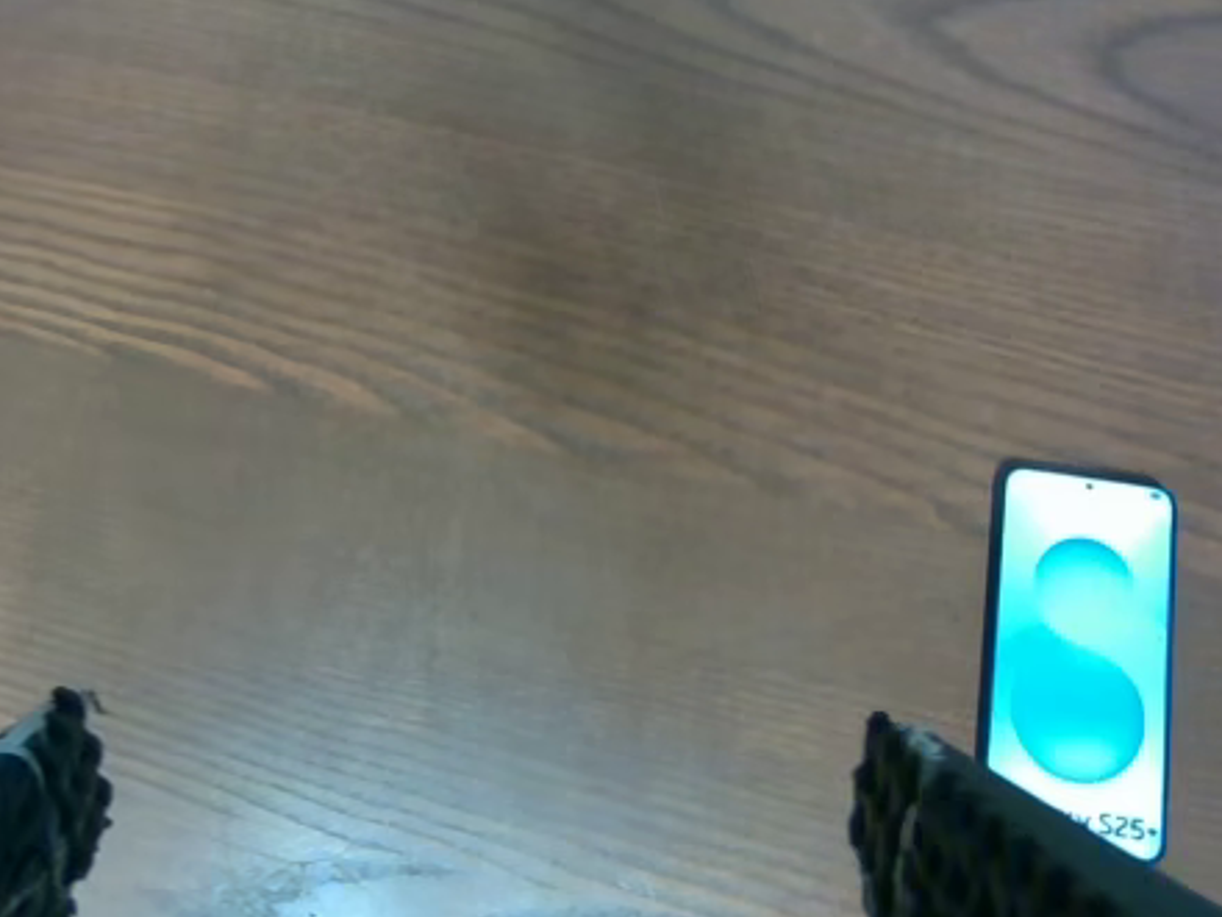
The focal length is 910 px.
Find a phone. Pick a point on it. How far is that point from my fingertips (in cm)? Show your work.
Where the fingertips would meet: pixel (476, 776), depth ≈ 9.5 cm
Phone: pixel (1078, 596), depth ≈ 38.0 cm
Forward = object depth - fingertip depth = 38.0 - 9.5 = 28.5 cm
Right of the fingertips ≈ 25.3 cm
Down from the fingertips ≈ 2.6 cm
Distance = sqrt(forward^2 + right^2 + down^2) = sqrt(28.5^2 + 25.3^2 + 2.6^2) = 38.2 cm
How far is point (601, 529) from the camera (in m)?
0.394
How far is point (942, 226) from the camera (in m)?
0.418
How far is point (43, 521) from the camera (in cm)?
39.5
